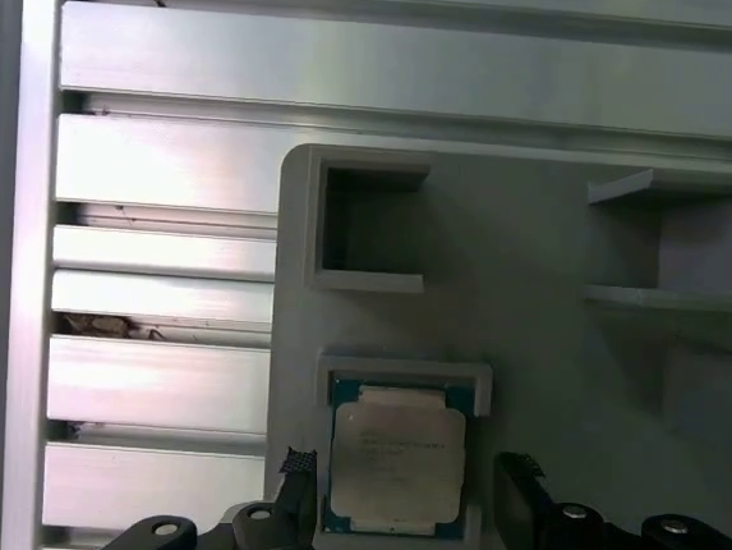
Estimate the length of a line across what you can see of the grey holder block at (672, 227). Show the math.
Physical span ~ 3.7 cm
Edge pixels: (670, 309), (675, 173)
Span in pixels = sqrt((675 - 670)**2 + (309 - 173)**2) = 136 px
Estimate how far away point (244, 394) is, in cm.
18.3
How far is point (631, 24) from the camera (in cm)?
18.0
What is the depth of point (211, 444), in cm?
18.4
